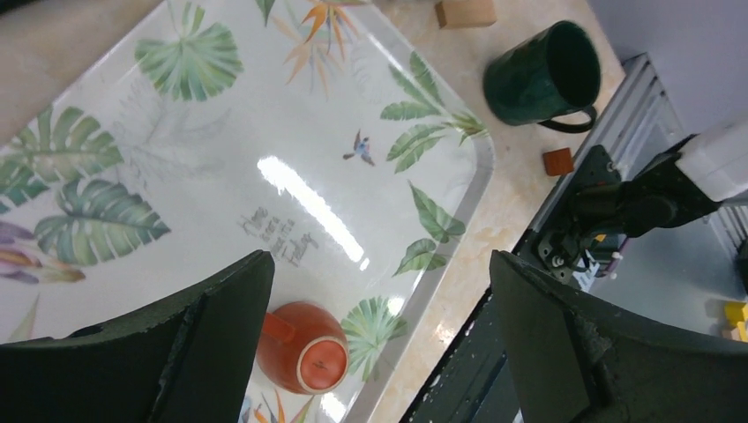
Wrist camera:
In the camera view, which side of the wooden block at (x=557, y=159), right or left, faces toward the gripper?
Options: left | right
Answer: left
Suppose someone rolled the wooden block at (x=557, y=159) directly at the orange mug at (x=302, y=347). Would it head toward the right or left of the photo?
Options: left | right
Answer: left
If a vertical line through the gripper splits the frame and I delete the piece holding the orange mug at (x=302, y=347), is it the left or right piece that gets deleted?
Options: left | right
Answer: left
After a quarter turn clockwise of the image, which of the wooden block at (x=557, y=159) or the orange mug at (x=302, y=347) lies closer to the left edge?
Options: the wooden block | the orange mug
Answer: the orange mug
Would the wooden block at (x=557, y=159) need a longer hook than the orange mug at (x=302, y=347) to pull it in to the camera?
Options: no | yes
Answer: yes
